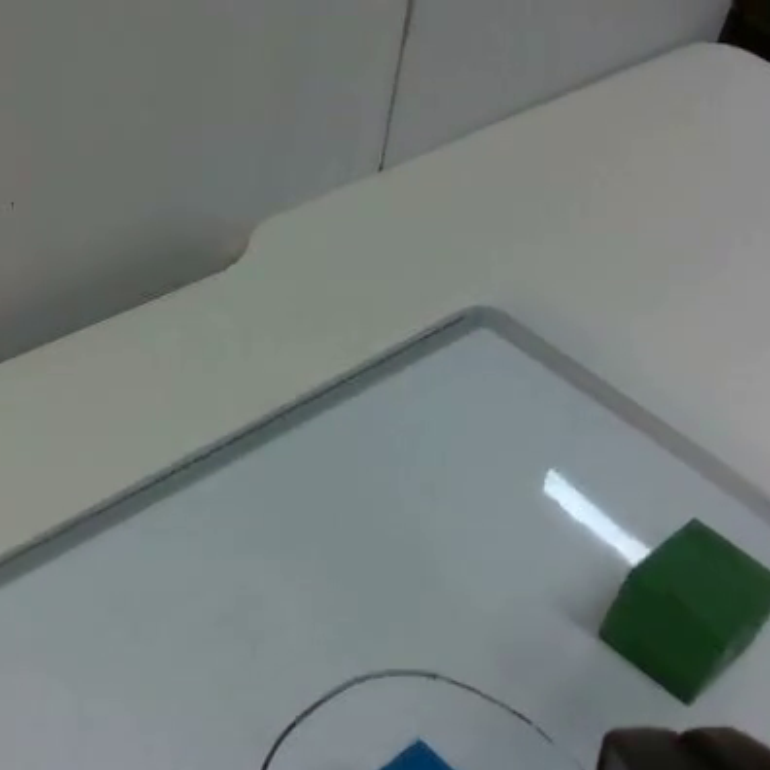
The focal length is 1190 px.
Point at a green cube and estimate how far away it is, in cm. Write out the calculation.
Pixel: (689, 607)
Endpoints: (642, 672), (735, 547)
Apparent size = √((735 - 642)² + (672 - 547)²) = 156 px
Real size ≈ 6.8 cm
Depth = focal length × real size / apparent size = 1190 × 6.8 / 156 = 51.9 cm
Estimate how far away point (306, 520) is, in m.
0.598
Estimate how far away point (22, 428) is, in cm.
64.0
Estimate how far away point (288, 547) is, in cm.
58.5
